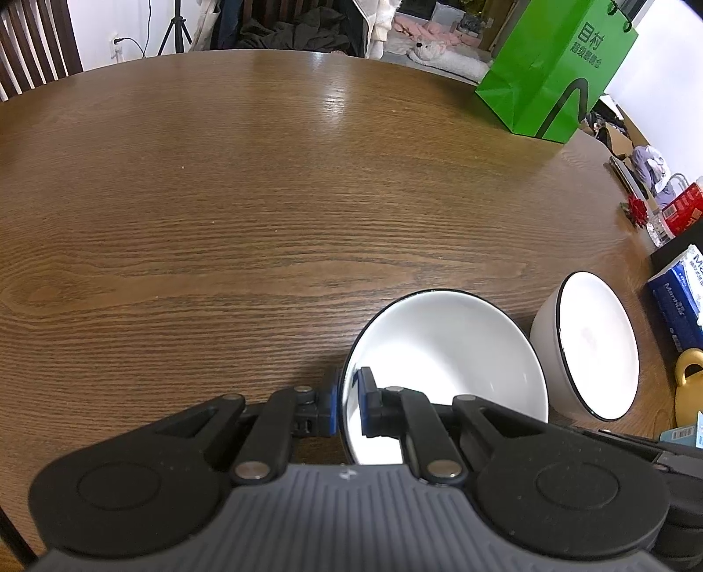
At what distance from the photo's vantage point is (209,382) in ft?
0.57

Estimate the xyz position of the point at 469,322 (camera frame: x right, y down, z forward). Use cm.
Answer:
(6.6, 1.6, 17.4)

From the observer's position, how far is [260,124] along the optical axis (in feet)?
0.89

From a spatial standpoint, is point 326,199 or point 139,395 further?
point 326,199

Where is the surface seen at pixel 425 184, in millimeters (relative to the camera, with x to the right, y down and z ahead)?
(70, -101, 287)

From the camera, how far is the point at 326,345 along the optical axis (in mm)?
201

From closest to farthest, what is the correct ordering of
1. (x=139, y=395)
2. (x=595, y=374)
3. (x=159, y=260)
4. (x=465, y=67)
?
(x=139, y=395) < (x=159, y=260) < (x=595, y=374) < (x=465, y=67)

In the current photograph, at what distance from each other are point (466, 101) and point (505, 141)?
0.09 m

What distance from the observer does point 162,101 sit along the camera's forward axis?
260 mm

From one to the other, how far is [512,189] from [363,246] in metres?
0.21

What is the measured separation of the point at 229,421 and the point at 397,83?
0.44m

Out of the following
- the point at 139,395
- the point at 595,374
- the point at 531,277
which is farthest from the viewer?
the point at 531,277

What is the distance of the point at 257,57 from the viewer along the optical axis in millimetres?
329

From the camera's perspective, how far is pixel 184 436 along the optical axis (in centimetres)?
7.2

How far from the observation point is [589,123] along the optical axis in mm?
1622

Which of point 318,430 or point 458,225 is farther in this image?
point 458,225

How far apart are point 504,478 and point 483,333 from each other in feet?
0.43

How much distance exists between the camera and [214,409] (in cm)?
8.3

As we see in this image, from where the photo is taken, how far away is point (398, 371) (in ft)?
0.58

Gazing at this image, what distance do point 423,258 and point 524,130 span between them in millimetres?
331

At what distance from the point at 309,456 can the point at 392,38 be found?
2952 millimetres

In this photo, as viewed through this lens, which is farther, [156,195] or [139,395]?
[156,195]

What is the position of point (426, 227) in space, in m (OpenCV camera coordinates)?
(0.063, -0.055, 0.263)
